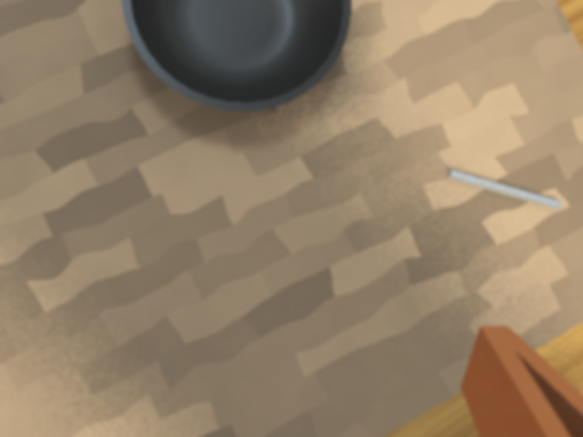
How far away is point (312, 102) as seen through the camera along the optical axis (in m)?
0.22

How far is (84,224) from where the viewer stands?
200mm

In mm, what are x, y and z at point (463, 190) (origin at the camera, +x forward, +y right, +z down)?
(236, 67, -12)

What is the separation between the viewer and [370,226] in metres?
0.23

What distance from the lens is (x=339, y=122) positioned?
0.739 ft

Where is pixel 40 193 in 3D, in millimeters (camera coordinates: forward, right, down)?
(197, -89, -9)

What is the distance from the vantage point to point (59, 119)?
0.655 feet

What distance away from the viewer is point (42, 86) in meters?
0.20

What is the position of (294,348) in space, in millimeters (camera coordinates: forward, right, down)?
(217, 1, 48)

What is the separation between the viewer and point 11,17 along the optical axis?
197mm

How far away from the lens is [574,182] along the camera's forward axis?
0.813 feet

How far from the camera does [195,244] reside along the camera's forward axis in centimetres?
21.0
